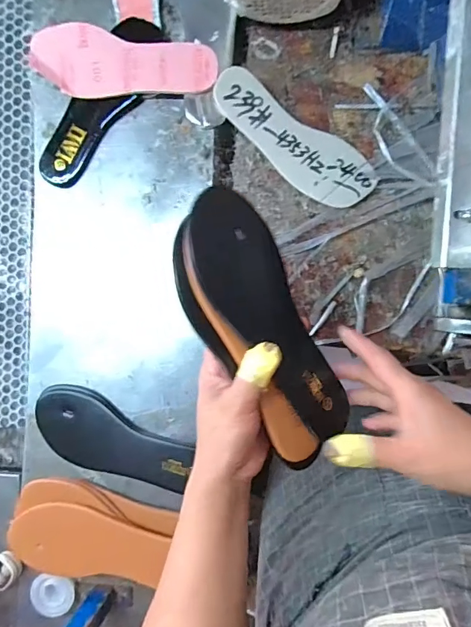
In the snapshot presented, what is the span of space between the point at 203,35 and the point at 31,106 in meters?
0.25

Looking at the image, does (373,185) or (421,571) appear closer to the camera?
(421,571)

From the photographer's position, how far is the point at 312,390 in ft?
1.21

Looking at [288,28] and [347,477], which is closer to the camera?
[347,477]

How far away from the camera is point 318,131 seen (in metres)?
0.55

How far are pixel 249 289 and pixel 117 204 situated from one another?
0.30 metres

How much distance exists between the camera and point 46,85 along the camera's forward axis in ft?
1.89

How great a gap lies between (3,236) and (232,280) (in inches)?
16.65

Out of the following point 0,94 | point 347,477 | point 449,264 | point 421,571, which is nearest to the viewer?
point 421,571

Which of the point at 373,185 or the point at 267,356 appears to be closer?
the point at 267,356

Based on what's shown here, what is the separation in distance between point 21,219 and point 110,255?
5.65 inches

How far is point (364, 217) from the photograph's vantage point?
0.55m

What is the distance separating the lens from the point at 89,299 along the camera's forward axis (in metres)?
0.59

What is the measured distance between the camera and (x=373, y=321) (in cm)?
55.0

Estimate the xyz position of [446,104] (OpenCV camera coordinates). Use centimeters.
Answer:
(15.3, -15.2, 31.8)

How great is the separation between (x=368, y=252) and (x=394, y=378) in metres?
0.26

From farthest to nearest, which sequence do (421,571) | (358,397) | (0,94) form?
1. (0,94)
2. (358,397)
3. (421,571)

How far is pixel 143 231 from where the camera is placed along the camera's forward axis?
0.57m

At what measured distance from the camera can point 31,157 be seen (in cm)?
60.3

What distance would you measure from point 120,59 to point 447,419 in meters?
0.53

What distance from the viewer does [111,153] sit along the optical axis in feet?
1.87

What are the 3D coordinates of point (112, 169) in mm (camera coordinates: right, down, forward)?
(-161, -188, 573)

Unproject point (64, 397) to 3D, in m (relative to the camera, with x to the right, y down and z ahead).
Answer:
(-0.221, 0.108, 0.562)
